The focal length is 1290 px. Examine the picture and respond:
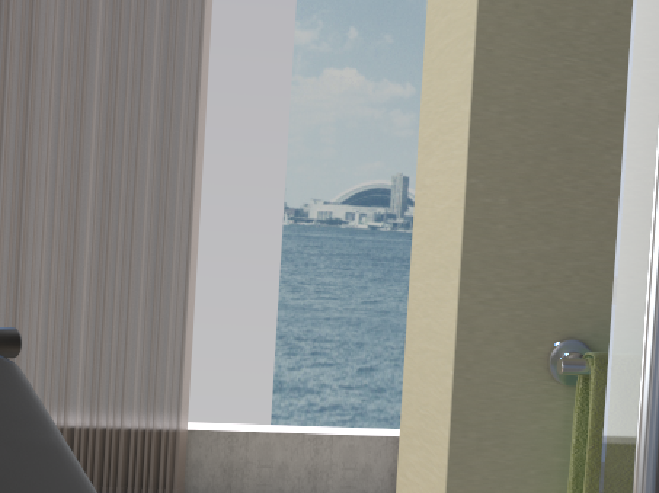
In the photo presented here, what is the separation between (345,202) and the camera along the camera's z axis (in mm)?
35633

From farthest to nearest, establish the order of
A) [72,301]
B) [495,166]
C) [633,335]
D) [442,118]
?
[72,301] → [442,118] → [495,166] → [633,335]

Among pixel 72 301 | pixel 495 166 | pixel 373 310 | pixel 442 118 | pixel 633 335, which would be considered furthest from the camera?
pixel 373 310

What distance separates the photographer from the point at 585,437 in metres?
1.22

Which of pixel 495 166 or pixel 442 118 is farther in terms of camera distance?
pixel 442 118

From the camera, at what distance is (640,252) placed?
0.88 meters

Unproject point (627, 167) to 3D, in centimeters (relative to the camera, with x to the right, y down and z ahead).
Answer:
(21, -6, 91)

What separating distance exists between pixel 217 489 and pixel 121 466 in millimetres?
392

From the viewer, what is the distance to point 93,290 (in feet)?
15.7

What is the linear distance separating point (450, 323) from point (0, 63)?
12.5ft

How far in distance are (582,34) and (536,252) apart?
21 cm

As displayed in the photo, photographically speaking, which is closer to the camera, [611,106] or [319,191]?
[611,106]

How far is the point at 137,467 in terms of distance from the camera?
4834 millimetres

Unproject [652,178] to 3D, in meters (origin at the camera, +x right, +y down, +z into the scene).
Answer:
(0.22, -0.05, 0.87)

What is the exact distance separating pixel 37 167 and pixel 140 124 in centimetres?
41

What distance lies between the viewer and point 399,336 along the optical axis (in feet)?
115

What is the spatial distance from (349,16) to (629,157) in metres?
35.3

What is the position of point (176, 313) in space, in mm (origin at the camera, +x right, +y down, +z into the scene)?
(-572, 252, 4847)

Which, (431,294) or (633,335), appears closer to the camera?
(633,335)

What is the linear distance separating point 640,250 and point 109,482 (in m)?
4.17

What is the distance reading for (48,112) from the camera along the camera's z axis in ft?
15.7

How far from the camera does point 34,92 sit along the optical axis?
15.5 feet

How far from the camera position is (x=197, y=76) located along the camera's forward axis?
16.0ft
